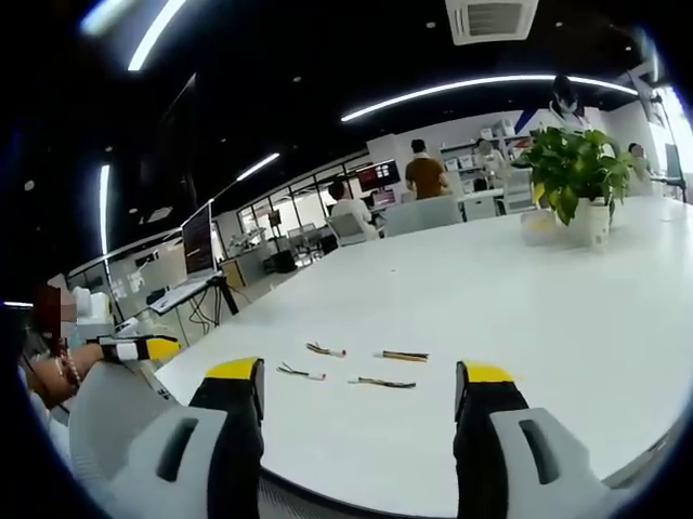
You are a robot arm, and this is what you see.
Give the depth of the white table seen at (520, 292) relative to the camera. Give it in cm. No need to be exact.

33 cm

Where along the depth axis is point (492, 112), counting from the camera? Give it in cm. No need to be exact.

412 cm

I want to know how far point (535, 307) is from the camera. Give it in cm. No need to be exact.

28 cm

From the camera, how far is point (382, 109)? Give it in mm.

4109 mm

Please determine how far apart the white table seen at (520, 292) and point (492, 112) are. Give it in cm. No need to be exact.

634 cm

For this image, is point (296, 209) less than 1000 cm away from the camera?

Yes

